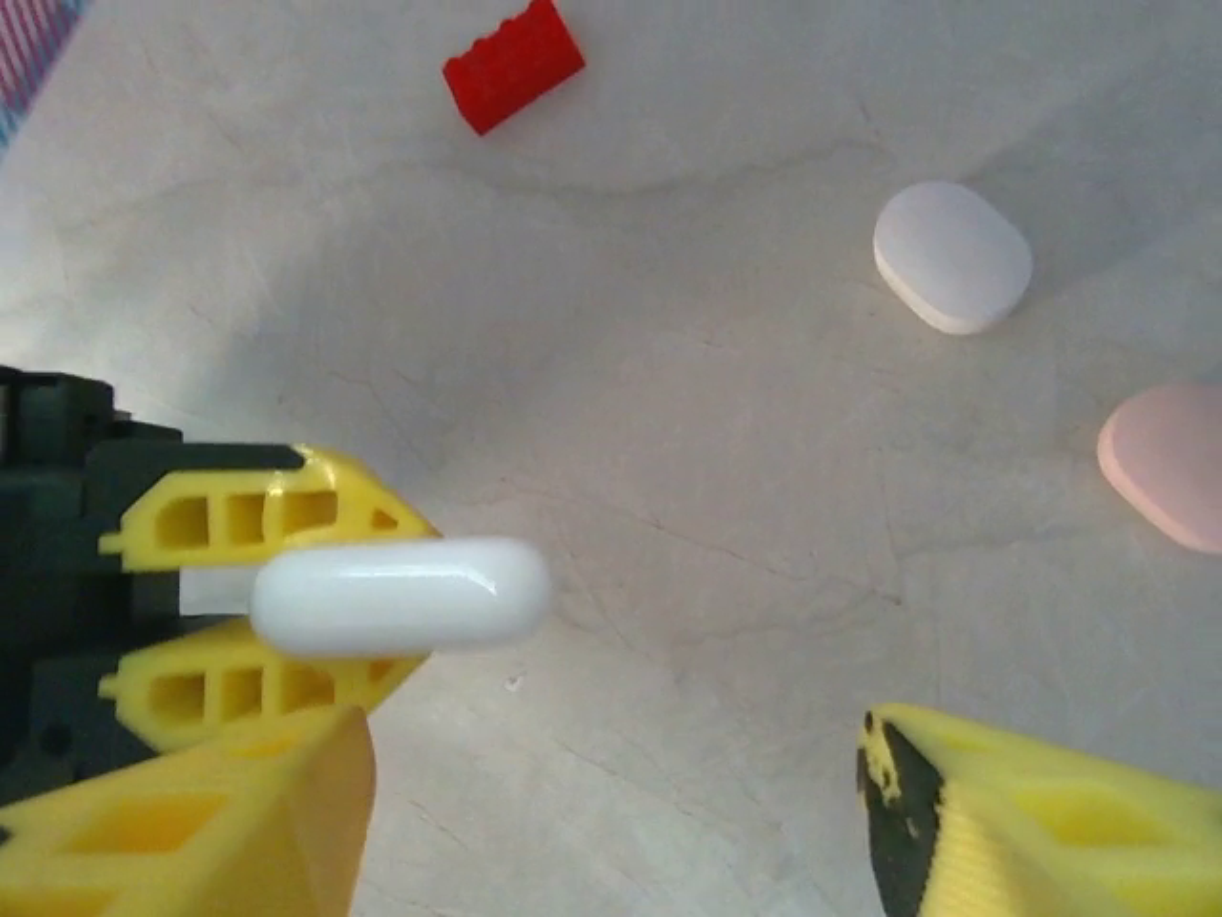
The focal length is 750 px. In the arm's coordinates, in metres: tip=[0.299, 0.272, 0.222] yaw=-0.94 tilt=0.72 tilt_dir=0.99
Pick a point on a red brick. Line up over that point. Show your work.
Red brick: at (512, 63)
Going straight down, the gripper lands at: (774, 659)
Gap right in the image ≈ -0.103 m
Gap up in the image ≈ 0.274 m
Image right, in the arm's axes = (cos(yaw), sin(yaw)) = (cos(-0.94), sin(-0.94)) = (0.590, -0.808)
Image up, in the arm's axes = (-sin(yaw), cos(yaw)) = (0.808, 0.590)
Move = gap right × image right + gap up × image up = -0.103 × (0.590, -0.808) + 0.274 × (0.808, 0.590) = (0.161, 0.245) m
Goal = tip + move = (0.299, 0.272) + (0.161, 0.245) = (0.460, 0.517) m
Length of the move = √(0.161² + 0.245²) = 0.293 m
Lined up before the move (within 0.02 m)? 0.293 ≥ 0.02, so no
